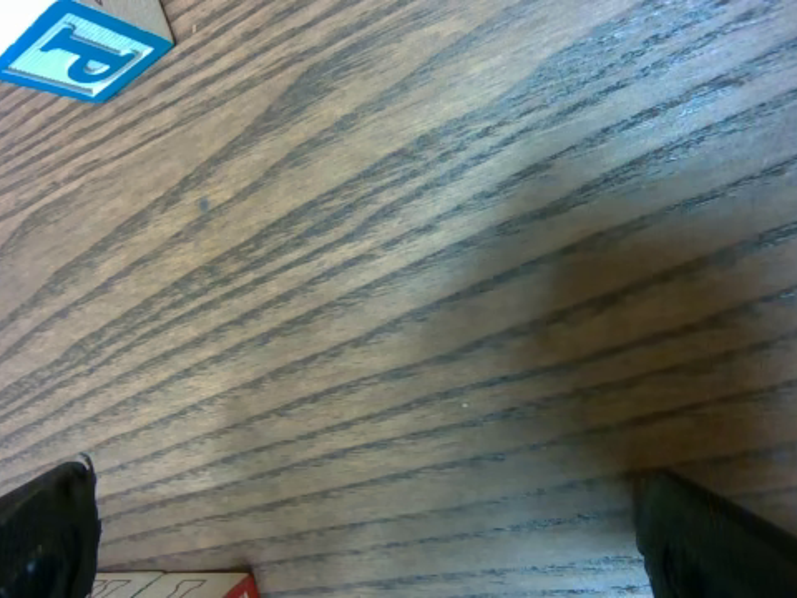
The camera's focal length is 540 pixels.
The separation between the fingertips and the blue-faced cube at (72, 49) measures 4.5 inches.
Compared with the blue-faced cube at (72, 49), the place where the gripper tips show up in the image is lower.
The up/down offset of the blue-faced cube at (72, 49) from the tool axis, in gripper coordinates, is 2.8 inches up.
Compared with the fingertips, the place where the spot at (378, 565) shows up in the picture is lower.
